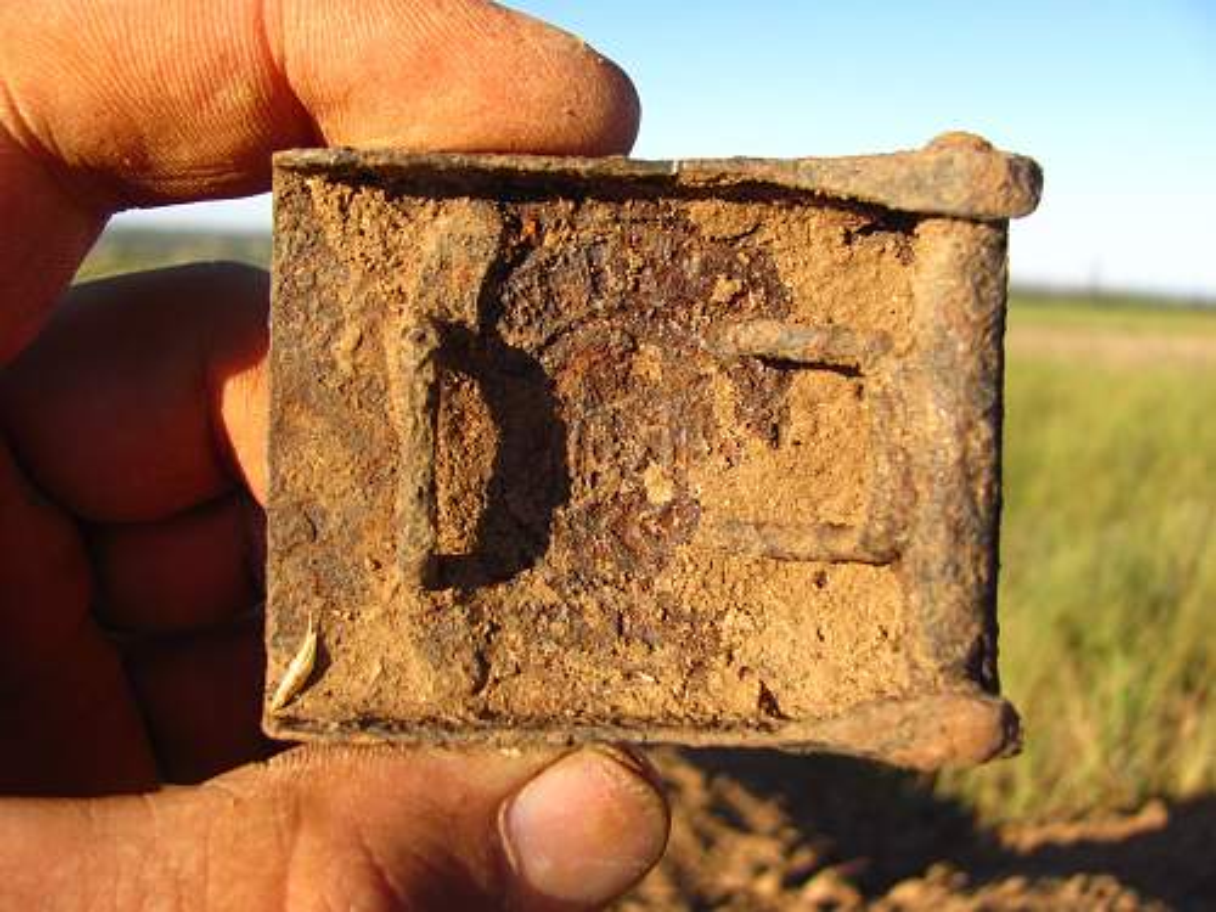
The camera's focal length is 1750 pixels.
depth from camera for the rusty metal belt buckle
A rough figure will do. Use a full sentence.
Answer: Along the camera's viewing axis, the rusty metal belt buckle is 148 millimeters out.
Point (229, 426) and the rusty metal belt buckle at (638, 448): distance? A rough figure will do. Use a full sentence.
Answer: The Euclidean distance from point (229, 426) to the rusty metal belt buckle at (638, 448) measures 61 millimeters.
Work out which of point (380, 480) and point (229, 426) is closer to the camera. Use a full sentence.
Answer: Of point (229, 426) and point (380, 480), the one nearer the lens is point (380, 480).
